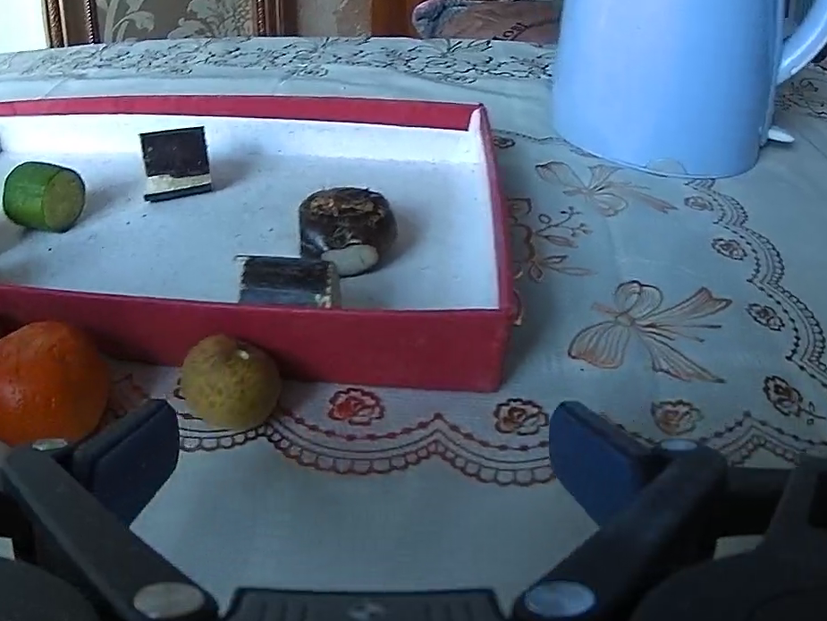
**If the camera rolled a full turn around its lens axis, which side of the image would the brownish-tan round fruit seen at (228, 380) be on, left or right?**
Left.

**Standing equally far from each, which of the tall pale-blue electric kettle seen at (675, 57) or the brownish-tan round fruit seen at (228, 380) would call for the shorter focal length to fill the shot?**
The tall pale-blue electric kettle.

**Advising a photographer using on-camera flash on two matching objects: which risks being underexposed, the tall pale-blue electric kettle seen at (675, 57) or the brownish-tan round fruit seen at (228, 380)?**
The tall pale-blue electric kettle.

**If they were exactly equal in size, which would fill more of the frame: the tall pale-blue electric kettle seen at (675, 57) or the brownish-tan round fruit seen at (228, 380)?**
The brownish-tan round fruit.

**Suppose the photo is turned upside down. Does the brownish-tan round fruit seen at (228, 380) end up nearer the top than the tall pale-blue electric kettle seen at (675, 57)?**
Yes.

**Measured horizontally, which is nearer the left border of the photo: the brownish-tan round fruit seen at (228, 380) or the tall pale-blue electric kettle seen at (675, 57)?**
The brownish-tan round fruit.

